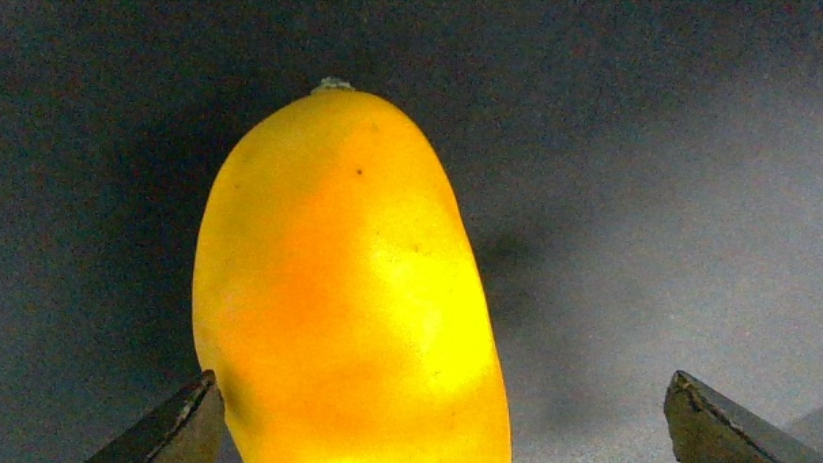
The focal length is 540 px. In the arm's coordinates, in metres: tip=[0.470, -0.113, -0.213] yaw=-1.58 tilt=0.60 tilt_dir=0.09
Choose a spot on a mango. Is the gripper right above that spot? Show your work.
Mango: pixel (354, 337)
Where the gripper would land: (430, 384)
Offset right in the picture ≈ -0.013 m
Offset up in the picture ≈ 0.009 m
Picture right, in the arm's axes = (cos(yaw), sin(yaw)) = (cos(-1.58), sin(-1.58)) = (-0.009, -1.000)
Picture up, in the arm's axes = (-sin(yaw), cos(yaw)) = (1.000, -0.009)
Move = offset right × picture right + offset up × picture up = -0.013 × (-0.009, -1.000) + 0.009 × (1.000, -0.009) = (0.009, 0.013) m
Target = tip + move = (0.470, -0.113) + (0.009, 0.013) = (0.479, -0.100) m
Length of the move = √(0.009² + 0.013²) = 0.016 m
Lined up (within 0.02 m)? 0.016 < 0.02, so yes
